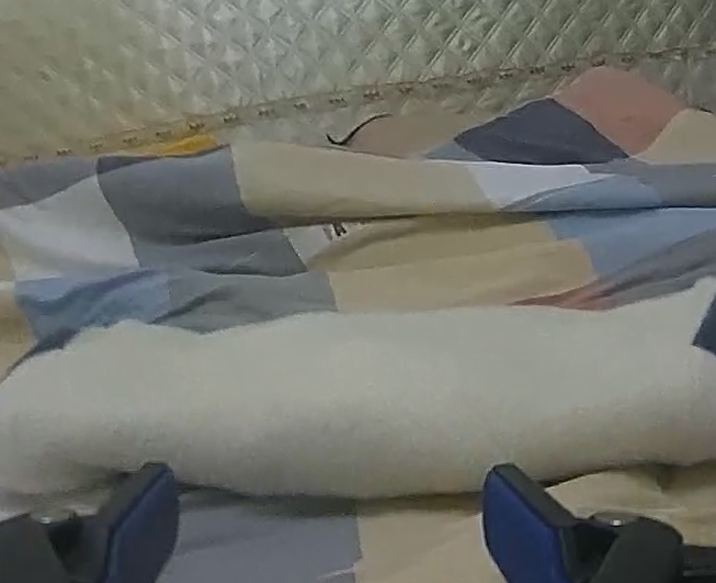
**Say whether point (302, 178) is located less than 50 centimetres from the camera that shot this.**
nope

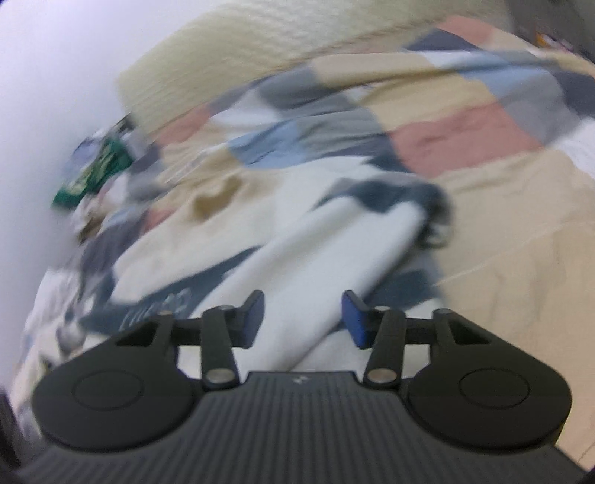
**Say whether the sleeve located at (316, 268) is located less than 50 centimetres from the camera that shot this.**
yep

